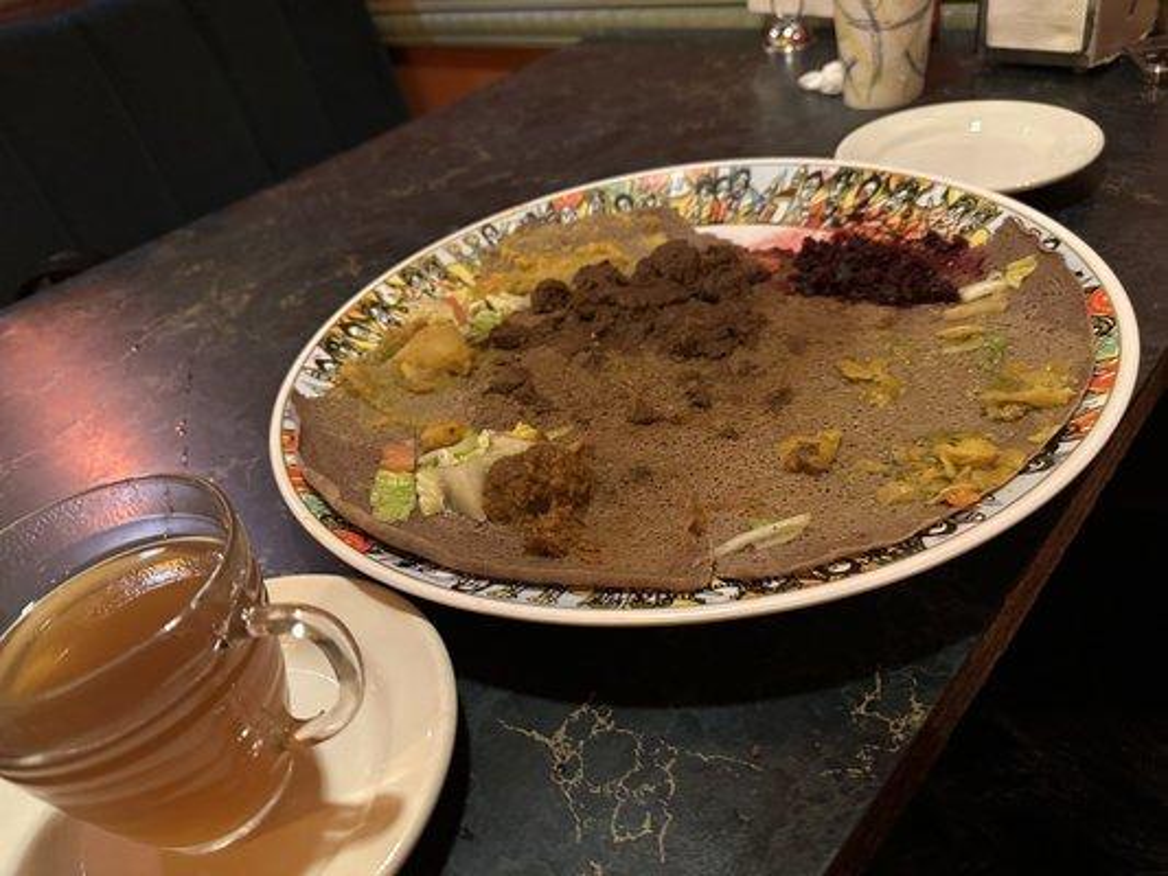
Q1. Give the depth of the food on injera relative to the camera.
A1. around 64.3cm

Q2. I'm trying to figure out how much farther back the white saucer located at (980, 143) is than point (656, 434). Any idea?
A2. around 20.6cm

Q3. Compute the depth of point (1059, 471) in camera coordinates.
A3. around 55.1cm

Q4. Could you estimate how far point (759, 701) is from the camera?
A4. around 54.3cm

